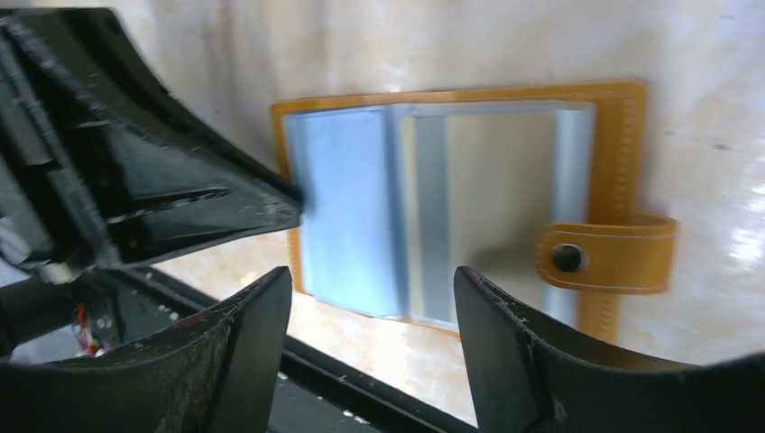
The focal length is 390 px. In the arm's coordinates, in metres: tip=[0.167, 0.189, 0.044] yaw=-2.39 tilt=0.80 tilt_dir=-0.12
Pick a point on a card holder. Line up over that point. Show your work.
Card holder: at (410, 209)
Spot straight below the gripper: (412, 249)
Error right in the picture ≈ -0.002 m
Error up in the picture ≈ 0.017 m
Picture right, in the arm's axes = (cos(yaw), sin(yaw)) = (cos(-2.39), sin(-2.39)) = (-0.731, -0.683)
Picture up, in the arm's axes = (-sin(yaw), cos(yaw)) = (0.683, -0.731)
Move = error right · picture right + error up · picture up = -0.002 · (-0.731, -0.683) + 0.017 · (0.683, -0.731) = (0.013, -0.011) m
Goal = tip + move = (0.167, 0.189) + (0.013, -0.011) = (0.180, 0.178) m
Length of the move = √(0.013² + (-0.011)²) = 0.017 m
Lined up already (within 0.02 m)? 0.017 < 0.02, so yes
